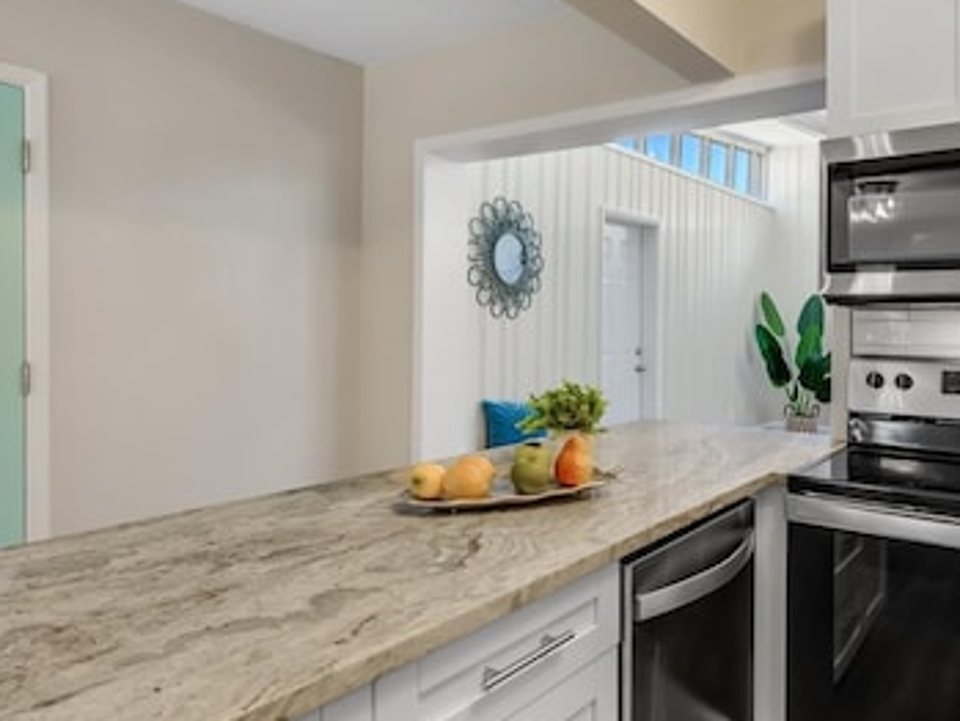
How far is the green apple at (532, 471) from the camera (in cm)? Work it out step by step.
Edges: (533, 441), (532, 494)
Real span: about 10.7 cm
Span in the image = sqrt((533 - 532)^2 + (494 - 441)^2) = 53 px
Focal length: about 790 px
Depth = focal length * real span / span in the image = 790 * 10.7 / 53 = 159.5 cm
